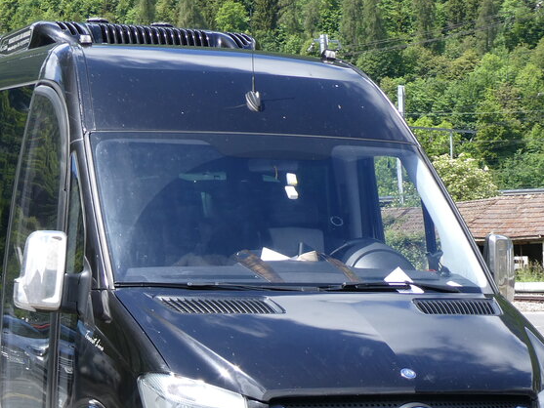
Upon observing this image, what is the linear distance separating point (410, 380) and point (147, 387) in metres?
0.97

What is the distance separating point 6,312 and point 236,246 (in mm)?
1213

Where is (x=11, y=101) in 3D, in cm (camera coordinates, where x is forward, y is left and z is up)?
(728, 129, 51)

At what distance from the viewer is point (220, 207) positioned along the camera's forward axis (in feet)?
20.8

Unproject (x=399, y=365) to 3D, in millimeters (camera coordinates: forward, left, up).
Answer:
(5480, -476, -601)

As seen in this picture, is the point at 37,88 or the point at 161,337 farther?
the point at 37,88

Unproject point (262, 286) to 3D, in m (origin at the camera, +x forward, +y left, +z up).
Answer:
(6.04, 0.04, -0.34)

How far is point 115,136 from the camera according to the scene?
6.42m

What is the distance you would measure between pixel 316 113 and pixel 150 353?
6.24 feet

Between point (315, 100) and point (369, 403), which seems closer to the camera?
point (369, 403)

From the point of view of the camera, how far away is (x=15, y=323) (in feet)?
21.6

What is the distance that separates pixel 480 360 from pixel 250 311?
0.90 m

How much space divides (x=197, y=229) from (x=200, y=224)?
3 cm

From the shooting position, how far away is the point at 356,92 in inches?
284

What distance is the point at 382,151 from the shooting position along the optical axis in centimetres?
698

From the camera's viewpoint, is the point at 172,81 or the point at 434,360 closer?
the point at 434,360

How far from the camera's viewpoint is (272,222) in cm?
638

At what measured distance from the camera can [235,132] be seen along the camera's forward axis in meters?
6.65

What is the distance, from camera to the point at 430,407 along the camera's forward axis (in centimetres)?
541

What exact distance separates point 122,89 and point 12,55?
4.41 ft

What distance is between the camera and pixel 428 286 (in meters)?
6.36
